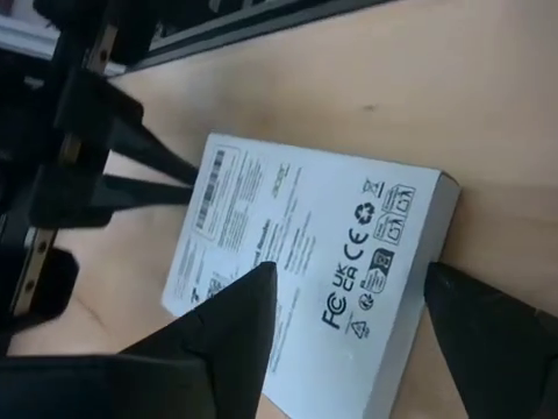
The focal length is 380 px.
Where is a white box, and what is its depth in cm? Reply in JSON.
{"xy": [341, 215], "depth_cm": 11.7}
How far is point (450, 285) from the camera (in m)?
0.091
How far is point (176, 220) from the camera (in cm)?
20.8
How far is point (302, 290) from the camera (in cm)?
12.1
